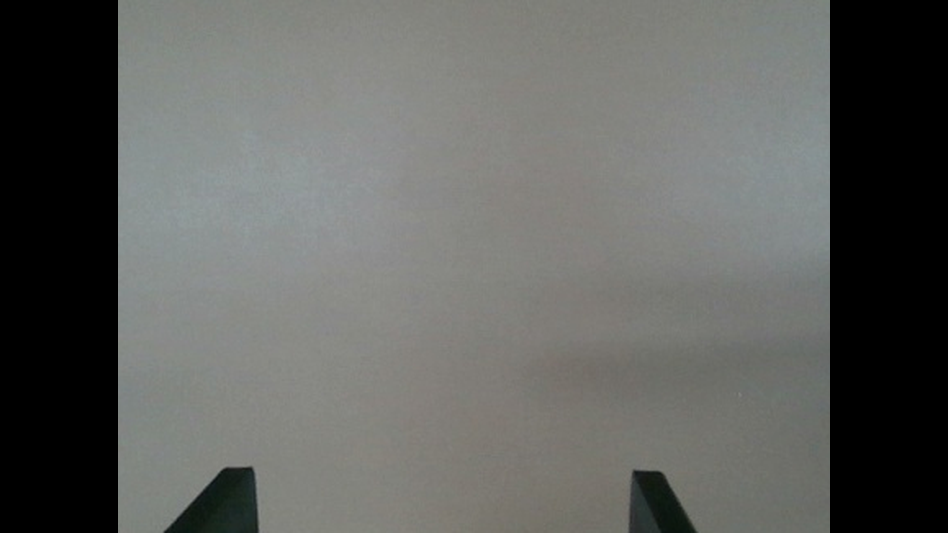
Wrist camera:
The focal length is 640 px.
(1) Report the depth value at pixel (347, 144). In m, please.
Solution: 0.610 meters
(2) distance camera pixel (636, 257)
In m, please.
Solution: 0.614 meters
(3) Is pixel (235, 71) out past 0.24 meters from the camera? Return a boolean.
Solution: true
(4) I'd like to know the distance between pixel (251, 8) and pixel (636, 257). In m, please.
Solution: 0.438 meters
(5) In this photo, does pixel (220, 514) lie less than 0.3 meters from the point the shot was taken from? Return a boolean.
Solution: true
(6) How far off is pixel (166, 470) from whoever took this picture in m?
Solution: 0.631 meters
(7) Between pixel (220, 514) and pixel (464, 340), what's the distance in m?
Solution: 0.491 meters
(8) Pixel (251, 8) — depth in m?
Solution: 0.604 meters
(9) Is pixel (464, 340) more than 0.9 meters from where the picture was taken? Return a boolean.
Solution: false
